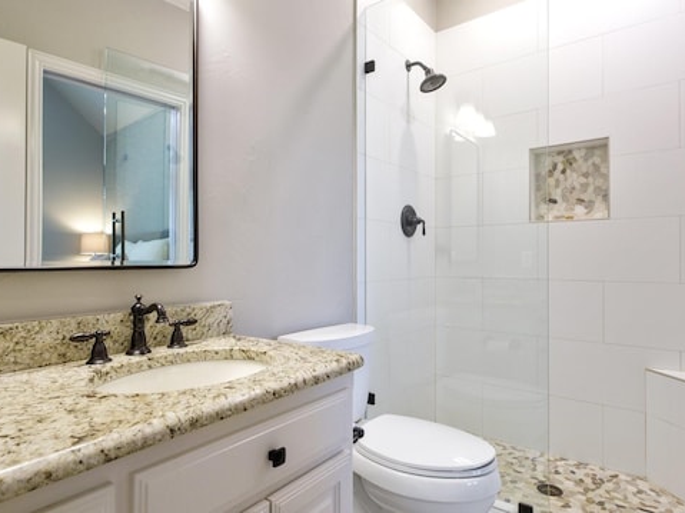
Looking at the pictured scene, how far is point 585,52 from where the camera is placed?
7.09 ft

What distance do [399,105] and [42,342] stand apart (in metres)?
1.89

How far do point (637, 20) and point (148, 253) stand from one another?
2.48 metres

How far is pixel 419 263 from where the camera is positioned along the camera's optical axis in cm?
230

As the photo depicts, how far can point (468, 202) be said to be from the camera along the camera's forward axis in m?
2.27

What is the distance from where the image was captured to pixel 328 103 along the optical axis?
1800mm

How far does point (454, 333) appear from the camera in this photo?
89.1 inches

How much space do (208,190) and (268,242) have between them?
0.95 ft

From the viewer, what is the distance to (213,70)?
52.8 inches

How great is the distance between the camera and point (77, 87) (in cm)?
105

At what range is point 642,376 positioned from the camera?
2010mm

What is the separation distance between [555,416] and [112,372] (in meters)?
2.20

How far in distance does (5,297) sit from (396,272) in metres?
1.64

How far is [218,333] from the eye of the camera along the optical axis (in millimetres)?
1305

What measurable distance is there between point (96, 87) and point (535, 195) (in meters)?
2.02

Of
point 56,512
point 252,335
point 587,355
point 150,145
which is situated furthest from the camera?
point 587,355

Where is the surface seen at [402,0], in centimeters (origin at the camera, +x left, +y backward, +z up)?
(-33, -225, 140)

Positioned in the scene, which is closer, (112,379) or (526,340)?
(112,379)

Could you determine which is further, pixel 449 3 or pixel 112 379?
pixel 449 3

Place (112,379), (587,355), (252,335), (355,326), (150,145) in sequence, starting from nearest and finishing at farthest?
(112,379)
(150,145)
(252,335)
(355,326)
(587,355)

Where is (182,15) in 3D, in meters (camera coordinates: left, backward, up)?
(0.49, -1.26, 0.74)

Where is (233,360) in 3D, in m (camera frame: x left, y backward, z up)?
(0.30, -1.14, -0.29)

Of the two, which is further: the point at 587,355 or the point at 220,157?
the point at 587,355
